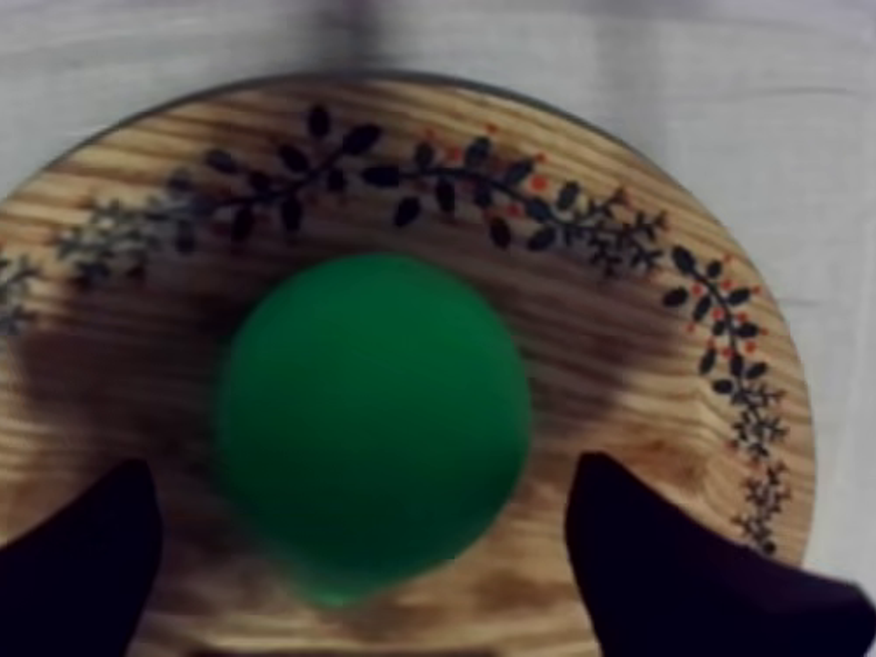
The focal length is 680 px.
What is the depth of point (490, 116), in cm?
14.6
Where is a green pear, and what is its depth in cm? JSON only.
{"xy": [369, 420], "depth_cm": 11.2}
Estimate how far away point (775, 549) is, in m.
0.19
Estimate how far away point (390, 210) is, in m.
0.15
